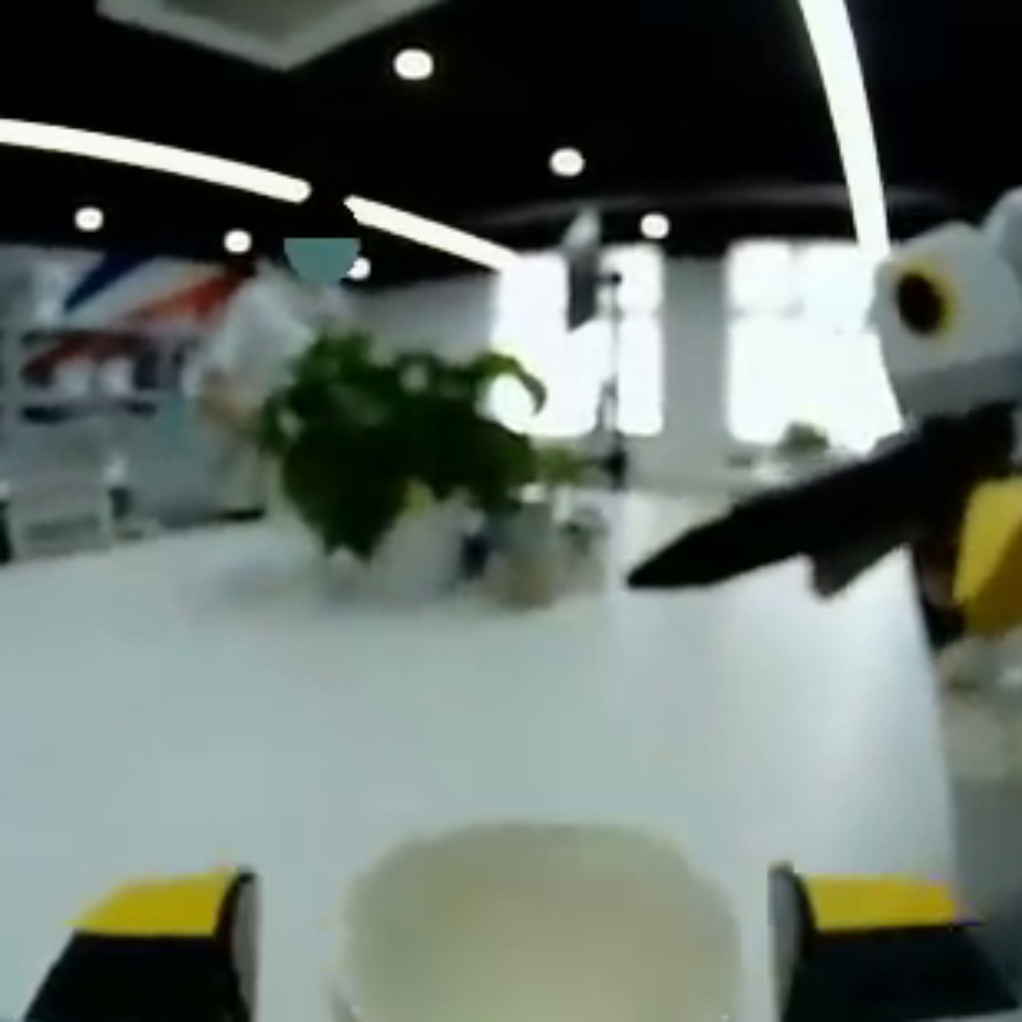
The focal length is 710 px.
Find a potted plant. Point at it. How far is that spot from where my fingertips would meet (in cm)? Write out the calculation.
Where the fingertips would meet: at (481, 846), depth ~ 12.4 cm
Potted plant: at (391, 454), depth ~ 70.0 cm
Forward = object depth - fingertip depth = 70.0 - 12.4 = 57.6 cm
Right of the fingertips ~ -10.2 cm
Down from the fingertips ~ -17.2 cm
Total distance = sqrt(forward**2 + right**2 + down**2) = sqrt(57.6**2 + (-10.2)**2 + (-17.2)**2) = 61.0 cm
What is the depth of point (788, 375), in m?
4.922
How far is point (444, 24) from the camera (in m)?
2.585
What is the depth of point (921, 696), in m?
0.496
